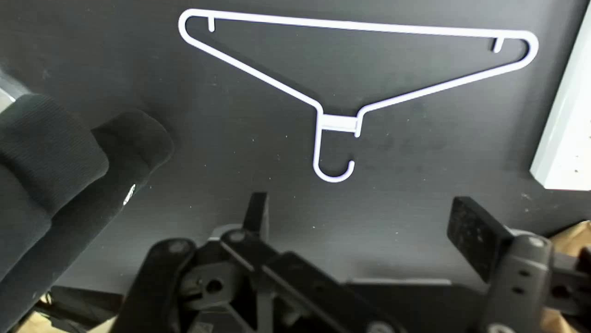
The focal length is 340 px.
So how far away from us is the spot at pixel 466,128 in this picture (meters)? 0.406
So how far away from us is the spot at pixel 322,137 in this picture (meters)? 0.438
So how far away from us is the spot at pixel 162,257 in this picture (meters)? 0.102
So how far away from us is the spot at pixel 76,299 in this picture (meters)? 1.515
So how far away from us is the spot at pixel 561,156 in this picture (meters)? 0.374
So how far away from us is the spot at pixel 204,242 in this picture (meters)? 0.561
